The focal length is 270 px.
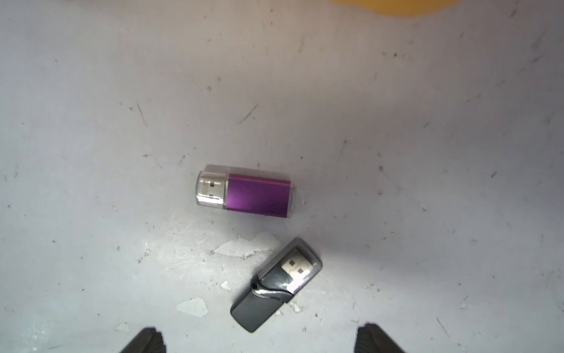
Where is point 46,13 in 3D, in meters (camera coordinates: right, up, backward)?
(-0.123, 0.079, -0.133)

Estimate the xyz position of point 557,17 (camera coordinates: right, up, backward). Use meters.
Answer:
(0.118, 0.063, -0.131)

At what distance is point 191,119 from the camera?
0.14m

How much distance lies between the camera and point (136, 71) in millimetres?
135

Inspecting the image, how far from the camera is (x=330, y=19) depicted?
5.17 inches

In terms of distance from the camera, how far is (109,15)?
5.22 inches

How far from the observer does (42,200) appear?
143mm

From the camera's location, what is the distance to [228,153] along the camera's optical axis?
0.456ft

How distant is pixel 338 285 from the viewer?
0.479 ft

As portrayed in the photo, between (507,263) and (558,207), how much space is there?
1.28 inches

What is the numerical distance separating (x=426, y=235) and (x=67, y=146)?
195 mm

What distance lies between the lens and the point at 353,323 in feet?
0.49

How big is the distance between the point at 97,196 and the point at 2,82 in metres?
0.08

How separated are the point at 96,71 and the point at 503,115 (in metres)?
0.20

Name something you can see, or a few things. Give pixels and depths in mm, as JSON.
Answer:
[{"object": "purple usb flash drive", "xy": [246, 196], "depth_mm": 133}]
